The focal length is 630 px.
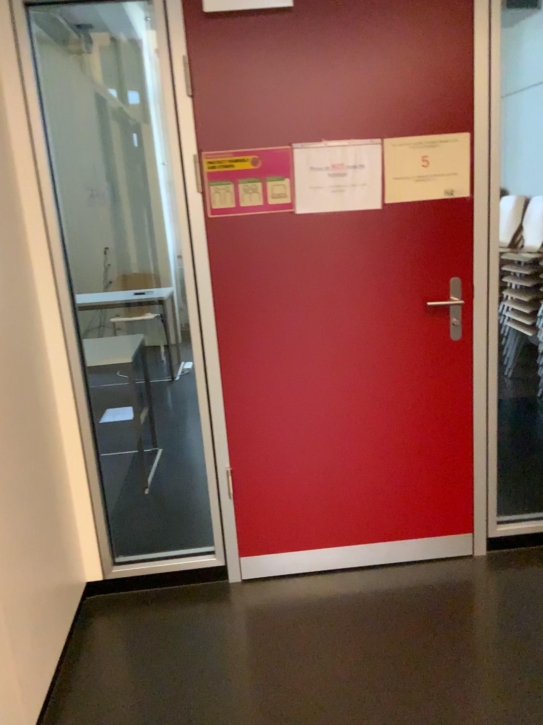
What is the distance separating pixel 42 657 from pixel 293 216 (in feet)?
5.30

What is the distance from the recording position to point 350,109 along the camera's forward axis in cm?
208

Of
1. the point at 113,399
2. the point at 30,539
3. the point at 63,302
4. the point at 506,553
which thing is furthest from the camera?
the point at 113,399

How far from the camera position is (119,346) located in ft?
11.5

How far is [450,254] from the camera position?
2222mm

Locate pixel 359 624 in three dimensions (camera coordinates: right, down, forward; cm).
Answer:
(30, 90, 217)

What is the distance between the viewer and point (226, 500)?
2.39 m

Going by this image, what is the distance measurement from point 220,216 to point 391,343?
77cm

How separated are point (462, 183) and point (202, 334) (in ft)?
3.43

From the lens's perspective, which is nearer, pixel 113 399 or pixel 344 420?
pixel 344 420

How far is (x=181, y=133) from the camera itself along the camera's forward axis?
2.05 meters

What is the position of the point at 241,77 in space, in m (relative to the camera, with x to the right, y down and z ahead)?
(-0.10, -0.93, 2.03)

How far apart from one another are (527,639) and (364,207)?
4.98ft

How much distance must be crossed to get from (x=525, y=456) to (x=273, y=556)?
1.70 m

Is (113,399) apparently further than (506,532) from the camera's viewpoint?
Yes

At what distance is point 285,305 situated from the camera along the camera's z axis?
2232 mm

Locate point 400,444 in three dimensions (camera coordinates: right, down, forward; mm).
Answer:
(493, 311, 2401)

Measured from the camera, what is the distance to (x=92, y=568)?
2.43 m

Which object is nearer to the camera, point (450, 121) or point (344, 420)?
point (450, 121)

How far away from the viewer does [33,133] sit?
1997 mm

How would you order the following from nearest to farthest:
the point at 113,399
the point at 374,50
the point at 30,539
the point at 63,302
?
the point at 30,539 < the point at 374,50 < the point at 63,302 < the point at 113,399

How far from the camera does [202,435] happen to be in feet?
7.62

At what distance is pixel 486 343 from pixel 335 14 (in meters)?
1.25
